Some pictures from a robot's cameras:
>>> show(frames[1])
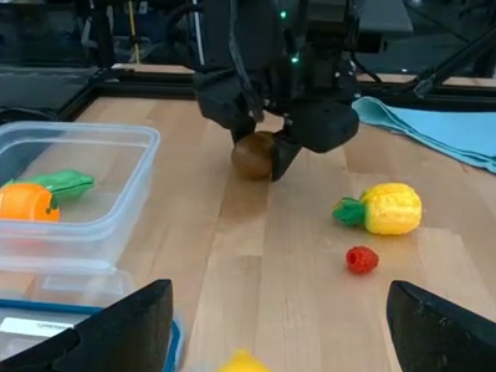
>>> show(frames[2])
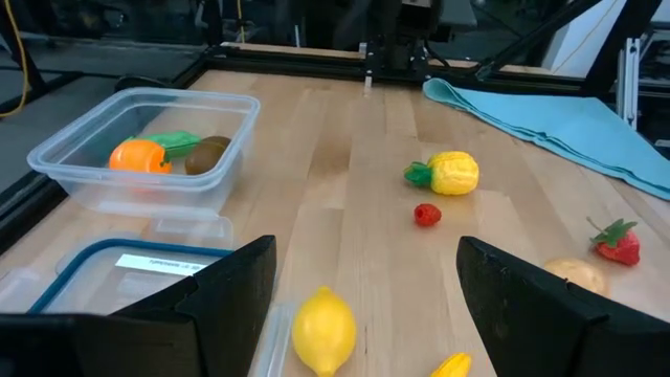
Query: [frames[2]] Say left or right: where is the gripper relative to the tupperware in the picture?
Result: Right
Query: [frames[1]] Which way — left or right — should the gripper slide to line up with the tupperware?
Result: Left
